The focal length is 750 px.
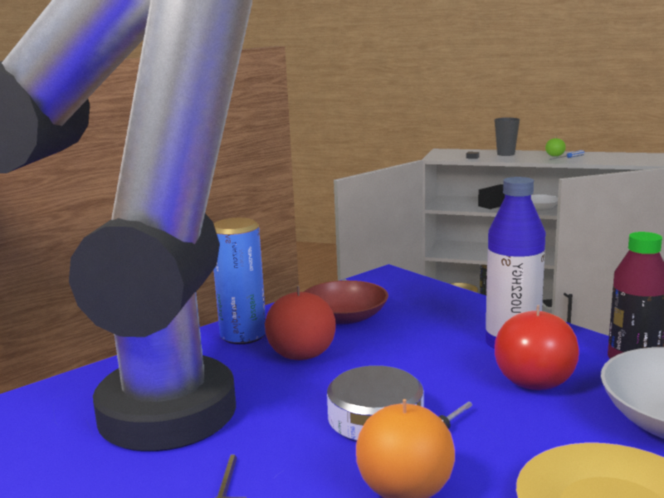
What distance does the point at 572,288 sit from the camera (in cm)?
213.6

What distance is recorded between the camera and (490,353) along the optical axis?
0.795 metres

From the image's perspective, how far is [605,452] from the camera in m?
0.594

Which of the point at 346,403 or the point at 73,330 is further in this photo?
the point at 73,330

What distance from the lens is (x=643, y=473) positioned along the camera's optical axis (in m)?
0.572

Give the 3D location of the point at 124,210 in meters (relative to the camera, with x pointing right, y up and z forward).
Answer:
(-0.166, 0.031, 0.607)

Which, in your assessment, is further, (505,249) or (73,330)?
(73,330)

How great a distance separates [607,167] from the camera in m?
2.175

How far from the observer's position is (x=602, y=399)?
695mm

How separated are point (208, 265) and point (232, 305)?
0.523 ft

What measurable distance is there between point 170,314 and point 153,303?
0.64 inches

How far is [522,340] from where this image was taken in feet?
2.256

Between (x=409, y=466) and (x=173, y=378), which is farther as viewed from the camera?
(x=173, y=378)

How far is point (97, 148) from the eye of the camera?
1.006 metres

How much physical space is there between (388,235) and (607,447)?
1.721 meters

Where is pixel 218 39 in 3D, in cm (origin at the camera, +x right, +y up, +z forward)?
(-8.4, 15.5, 55.9)

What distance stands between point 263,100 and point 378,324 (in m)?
0.453
